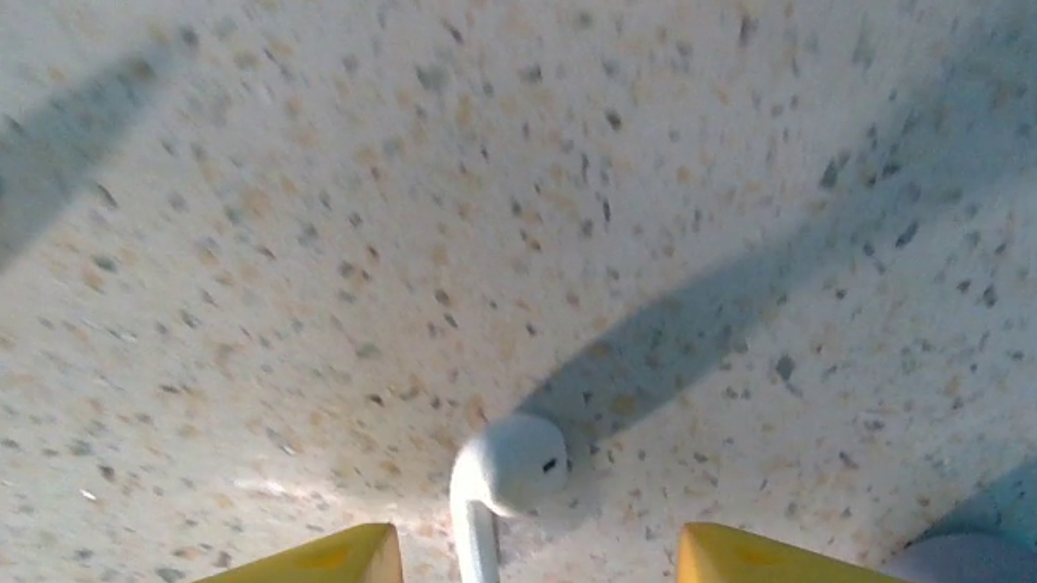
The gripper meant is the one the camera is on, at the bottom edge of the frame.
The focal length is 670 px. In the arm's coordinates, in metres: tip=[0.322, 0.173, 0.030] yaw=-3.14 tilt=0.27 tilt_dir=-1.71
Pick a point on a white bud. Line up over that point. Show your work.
White bud: at (504, 484)
Going straight down, the gripper lands at: (535, 516)
Error right in the image ≈ -0.005 m
Error up in the image ≈ 0.007 m
Image right, in the arm's axes = (cos(yaw), sin(yaw)) = (cos(-3.14), sin(-3.14)) = (-1.000, -0.002)
Image up, in the arm's axes = (-sin(yaw), cos(yaw)) = (0.002, -1.000)
Move = error right × image right + error up × image up = -0.005 × (-1.000, -0.002) + 0.007 × (0.002, -1.000) = (0.005, -0.007) m
Goal = tip + move = (0.322, 0.173) + (0.005, -0.007) = (0.327, 0.166) m
Length of the move = √(0.005² + (-0.007)²) = 0.009 m
Lined up already (within 0.02 m)? 0.009 < 0.02, so yes
